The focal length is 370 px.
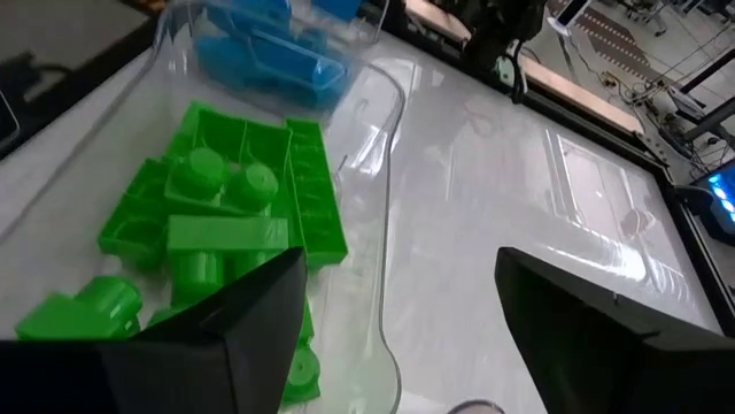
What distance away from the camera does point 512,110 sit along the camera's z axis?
0.567 m

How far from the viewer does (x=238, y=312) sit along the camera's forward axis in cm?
6.6

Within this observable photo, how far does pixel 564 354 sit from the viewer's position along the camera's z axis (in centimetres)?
7.6

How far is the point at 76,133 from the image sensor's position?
27.3 centimetres

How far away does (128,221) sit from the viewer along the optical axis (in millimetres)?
214

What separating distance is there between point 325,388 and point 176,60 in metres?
0.323

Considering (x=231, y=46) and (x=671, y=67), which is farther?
(x=671, y=67)

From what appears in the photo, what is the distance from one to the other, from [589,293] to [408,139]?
36.3 cm

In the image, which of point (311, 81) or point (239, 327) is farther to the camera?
point (311, 81)

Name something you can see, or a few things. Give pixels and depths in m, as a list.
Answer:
- green tray (310, 190): 0.267 m
- green blocks (230, 223): 0.203 m

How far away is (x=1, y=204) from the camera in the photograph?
0.752 ft

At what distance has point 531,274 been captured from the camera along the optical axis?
0.289ft

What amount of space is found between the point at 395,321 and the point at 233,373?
0.796 ft

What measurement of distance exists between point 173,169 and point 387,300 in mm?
182

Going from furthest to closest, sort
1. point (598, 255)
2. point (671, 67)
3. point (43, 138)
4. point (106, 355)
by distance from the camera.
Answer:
point (671, 67) → point (598, 255) → point (43, 138) → point (106, 355)

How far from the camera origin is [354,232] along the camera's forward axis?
1.059 feet

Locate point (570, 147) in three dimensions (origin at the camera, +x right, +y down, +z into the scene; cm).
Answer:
(31.5, -9.4, 57.1)

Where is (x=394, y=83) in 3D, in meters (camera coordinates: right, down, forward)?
(0.035, -0.162, 0.480)
